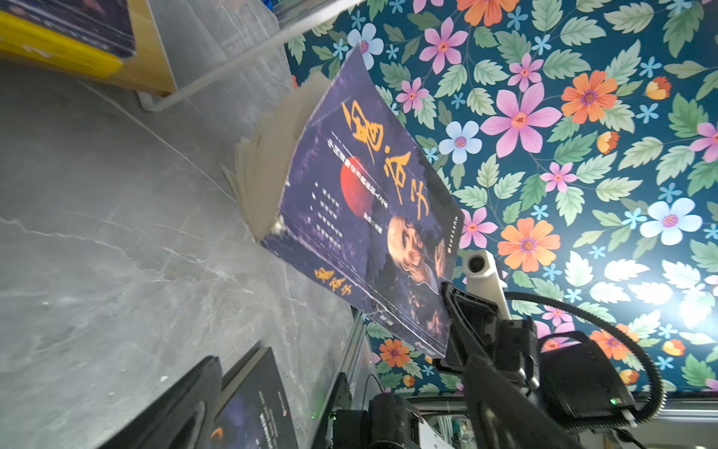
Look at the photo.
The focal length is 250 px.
What is the distance that the fingertips are from the dark portrait book near (347,204) in inches? A rough figure will do. Tell me briefly.

The dark portrait book near (347,204) is 4in away.

